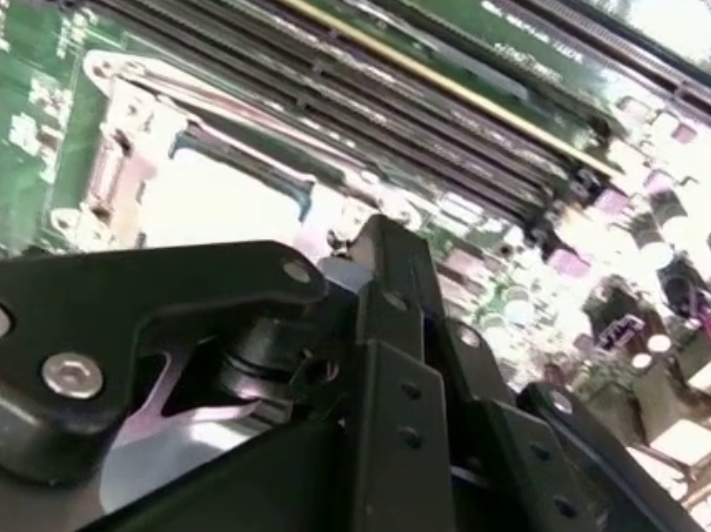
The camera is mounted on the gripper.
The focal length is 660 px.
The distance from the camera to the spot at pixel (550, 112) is 0.172 meters.
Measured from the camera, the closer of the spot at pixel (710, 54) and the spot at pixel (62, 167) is the spot at pixel (710, 54).
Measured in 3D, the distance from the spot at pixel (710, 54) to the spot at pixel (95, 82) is 0.159 meters.
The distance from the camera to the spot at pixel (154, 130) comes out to 0.184 meters.
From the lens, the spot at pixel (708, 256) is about 0.191 meters away.
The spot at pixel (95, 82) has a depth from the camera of 0.184 meters.
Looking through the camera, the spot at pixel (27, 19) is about 0.177 meters away.
